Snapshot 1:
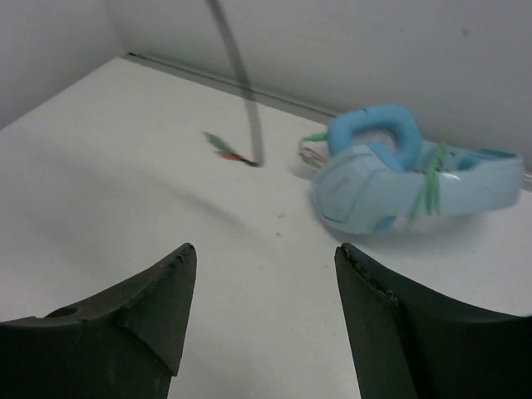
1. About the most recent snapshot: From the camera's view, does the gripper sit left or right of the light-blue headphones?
left
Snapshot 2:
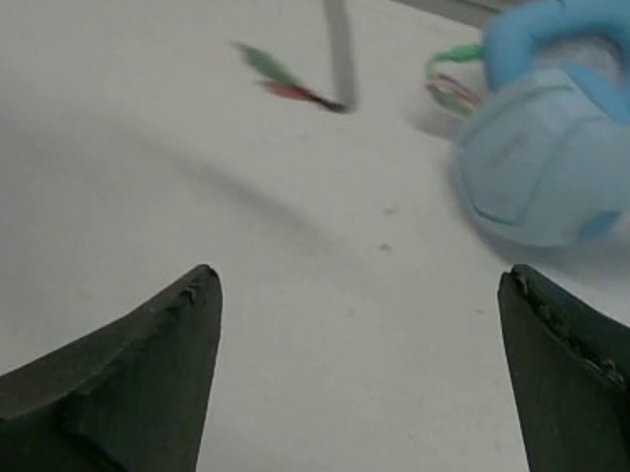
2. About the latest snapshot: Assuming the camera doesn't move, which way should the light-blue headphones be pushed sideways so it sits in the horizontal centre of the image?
left
